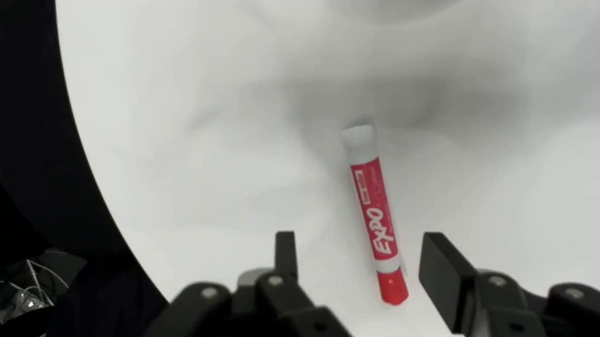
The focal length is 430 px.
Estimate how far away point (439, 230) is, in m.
0.287
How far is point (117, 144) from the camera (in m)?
0.354
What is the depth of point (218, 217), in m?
0.346
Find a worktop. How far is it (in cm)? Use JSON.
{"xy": [183, 175], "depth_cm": 34.2}
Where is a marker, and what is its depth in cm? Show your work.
Position in the image: (374, 215)
Edges: (357, 124), (394, 306)
Size in the image = √((394 − 357)² + (306 − 124)²) = 186 px
Actual size ≈ 13.5 cm
Distance = focal length × actual size ÷ size in the image = 430 × 13.5 ÷ 186 = 31.2 cm
